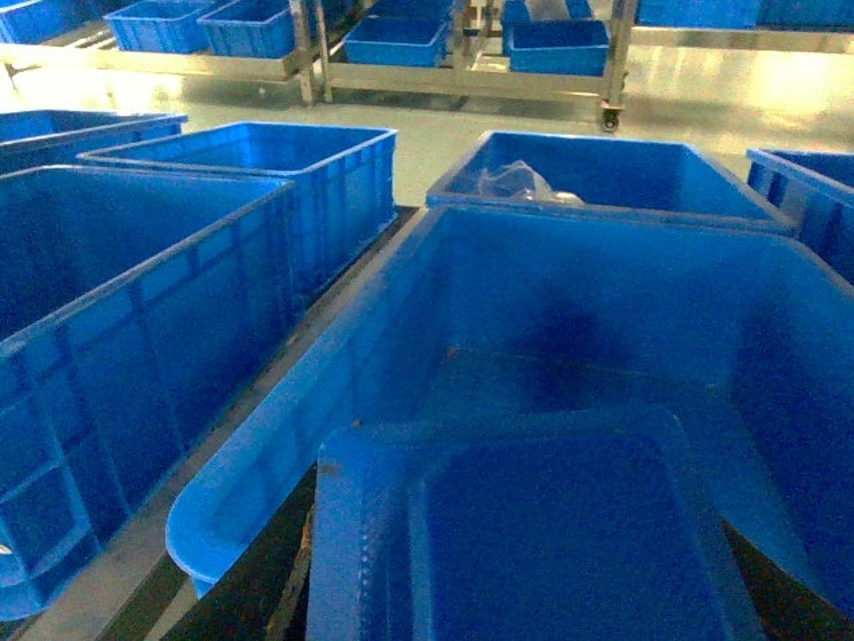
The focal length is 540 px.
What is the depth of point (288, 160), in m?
1.032
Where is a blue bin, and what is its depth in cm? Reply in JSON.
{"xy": [531, 526], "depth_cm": 6.3}
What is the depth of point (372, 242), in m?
0.904
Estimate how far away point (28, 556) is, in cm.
29.9
